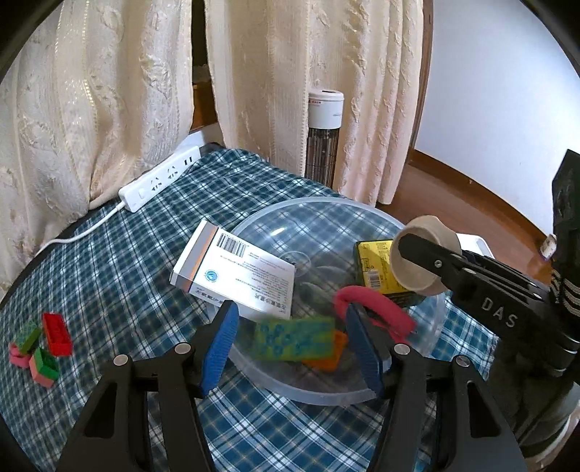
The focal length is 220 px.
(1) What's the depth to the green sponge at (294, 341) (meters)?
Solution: 0.156m.
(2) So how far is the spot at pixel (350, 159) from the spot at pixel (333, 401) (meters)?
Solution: 0.861m.
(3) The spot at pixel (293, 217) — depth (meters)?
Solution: 0.284m.
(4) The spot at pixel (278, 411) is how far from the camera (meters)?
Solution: 0.140m.
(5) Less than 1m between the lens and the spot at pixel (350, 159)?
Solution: Yes.
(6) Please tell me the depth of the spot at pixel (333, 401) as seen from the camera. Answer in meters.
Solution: 0.122m.
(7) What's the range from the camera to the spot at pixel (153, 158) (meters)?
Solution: 0.305m.
